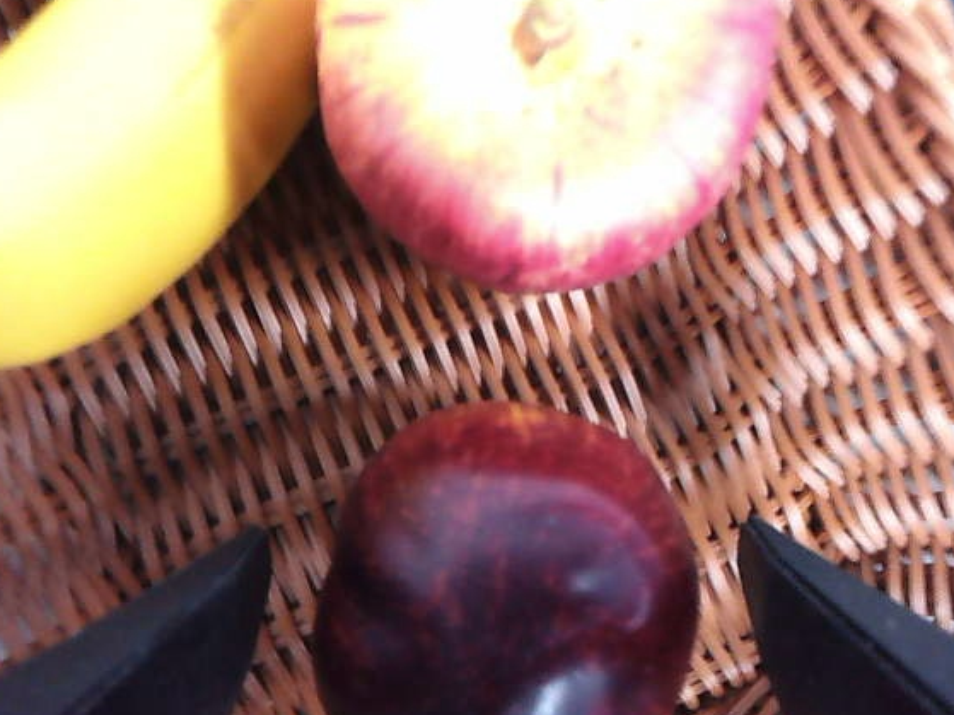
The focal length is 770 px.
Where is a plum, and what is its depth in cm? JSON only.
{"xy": [507, 587], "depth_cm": 9.9}
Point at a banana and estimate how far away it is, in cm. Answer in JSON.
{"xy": [111, 152], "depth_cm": 10.7}
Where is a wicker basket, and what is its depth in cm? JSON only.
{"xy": [837, 340], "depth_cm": 14.8}
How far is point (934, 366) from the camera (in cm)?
13.5
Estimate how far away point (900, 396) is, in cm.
14.2
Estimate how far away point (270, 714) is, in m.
0.154
